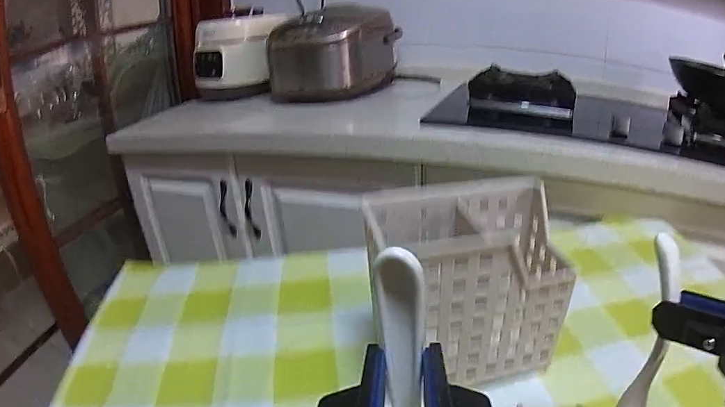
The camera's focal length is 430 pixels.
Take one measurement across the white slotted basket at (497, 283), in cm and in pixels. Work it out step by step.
Physical size: about 16.0 cm
Opposite edges: (462, 183), (484, 382)
Apparent size = sqrt((484 - 462)^2 + (382 - 183)^2) = 200 px
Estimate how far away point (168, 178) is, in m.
0.867
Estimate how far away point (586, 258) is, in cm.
51.1
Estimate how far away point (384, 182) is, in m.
0.717
